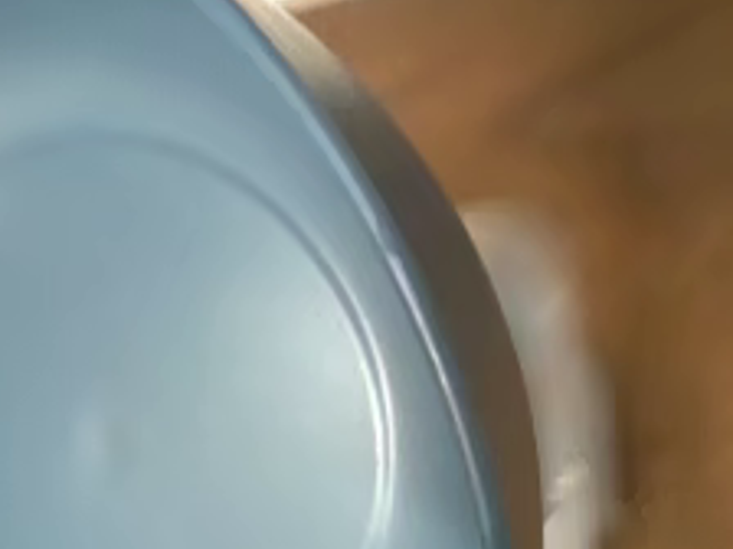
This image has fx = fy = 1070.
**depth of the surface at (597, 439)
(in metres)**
0.44 metres

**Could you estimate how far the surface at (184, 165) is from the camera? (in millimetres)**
136 millimetres

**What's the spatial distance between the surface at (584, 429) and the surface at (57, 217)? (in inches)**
13 inches

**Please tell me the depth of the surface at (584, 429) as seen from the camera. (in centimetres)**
44 centimetres

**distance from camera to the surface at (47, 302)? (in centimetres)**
15 centimetres

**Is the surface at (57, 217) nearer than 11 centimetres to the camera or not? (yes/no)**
no

